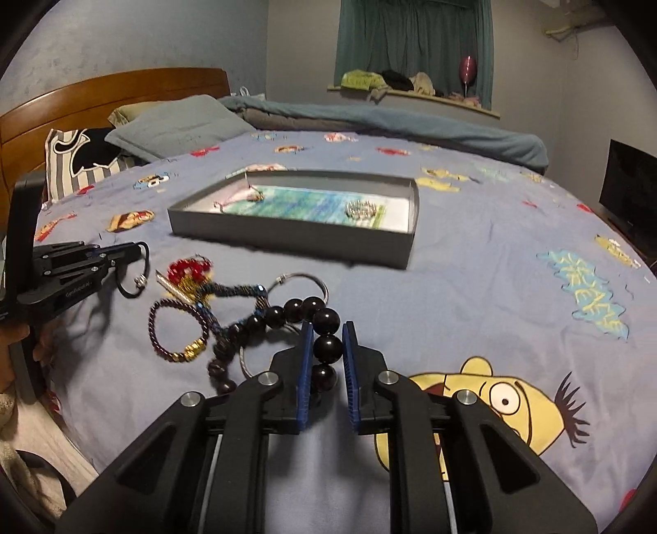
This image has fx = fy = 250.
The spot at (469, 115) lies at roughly 1.679 meters from the camera.
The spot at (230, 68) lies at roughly 1.465 meters from the camera.
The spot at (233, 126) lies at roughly 1.041 meters from the camera.
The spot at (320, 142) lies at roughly 0.850 meters from the camera.
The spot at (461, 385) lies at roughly 0.120 meters from the camera.
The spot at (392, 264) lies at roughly 0.211 meters from the camera.
